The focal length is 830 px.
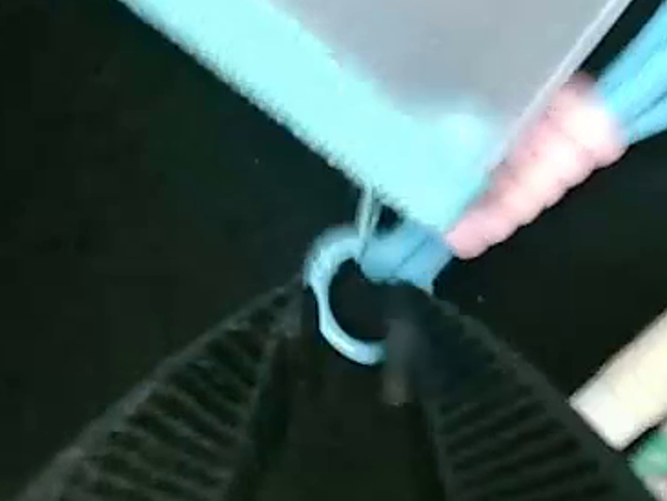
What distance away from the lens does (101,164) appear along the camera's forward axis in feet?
0.451

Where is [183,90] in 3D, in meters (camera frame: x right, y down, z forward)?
(-0.024, -0.025, 0.132)

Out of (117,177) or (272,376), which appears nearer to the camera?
(272,376)

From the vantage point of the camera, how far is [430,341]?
0.377ft

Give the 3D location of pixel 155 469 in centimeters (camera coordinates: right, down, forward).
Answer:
(-1.9, 2.4, 9.4)

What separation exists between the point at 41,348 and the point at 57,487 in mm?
62

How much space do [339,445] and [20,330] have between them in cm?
5.8

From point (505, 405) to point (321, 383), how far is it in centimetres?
4.9

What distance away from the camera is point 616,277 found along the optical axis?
0.133 meters

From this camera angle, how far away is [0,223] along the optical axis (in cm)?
14.3

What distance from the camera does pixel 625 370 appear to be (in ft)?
0.433

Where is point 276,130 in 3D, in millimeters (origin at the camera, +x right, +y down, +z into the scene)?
(-9, -19, 132)

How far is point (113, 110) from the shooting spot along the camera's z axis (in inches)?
5.28

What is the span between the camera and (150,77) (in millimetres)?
132

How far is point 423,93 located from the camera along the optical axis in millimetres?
126

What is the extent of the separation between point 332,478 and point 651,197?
7.3 centimetres

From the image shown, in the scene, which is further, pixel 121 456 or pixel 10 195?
pixel 10 195

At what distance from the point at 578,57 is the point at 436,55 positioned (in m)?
0.022

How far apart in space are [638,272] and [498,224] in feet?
0.086

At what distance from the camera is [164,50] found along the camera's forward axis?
13.0 cm
